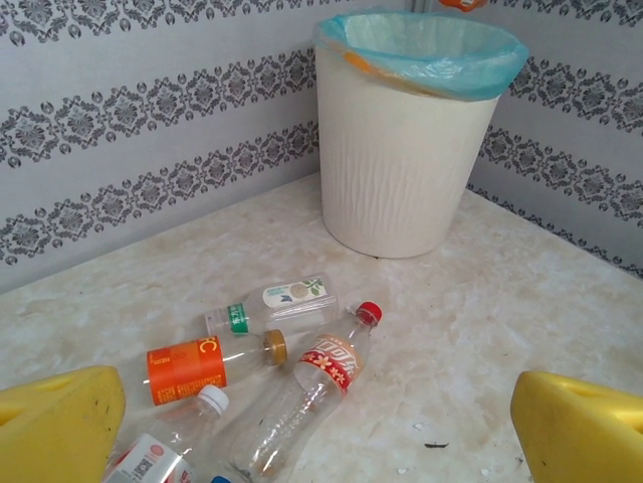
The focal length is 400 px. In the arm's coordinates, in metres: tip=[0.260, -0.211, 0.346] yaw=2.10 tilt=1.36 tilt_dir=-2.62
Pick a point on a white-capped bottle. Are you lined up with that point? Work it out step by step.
White-capped bottle: at (162, 456)
Where the gripper would land if it went straight down: below the image
Gap right in the image ≈ -0.124 m
Gap up in the image ≈ 0.099 m
Image right, in the arm's axes = (cos(yaw), sin(yaw)) = (cos(2.10), sin(2.10)) = (-0.505, 0.863)
Image up, in the arm's axes = (-sin(yaw), cos(yaw)) = (-0.863, -0.505)
Move = gap right × image right + gap up × image up = -0.124 × (-0.505, 0.863) + 0.099 × (-0.863, -0.505) = (-0.023, -0.157) m
Target = tip + move = (0.260, -0.211) + (-0.023, -0.157) = (0.237, -0.368) m
Length of the move = √((-0.023)² + (-0.157)²) = 0.159 m
Lined up (within 0.02 m)? 0.159 ≥ 0.02, so no
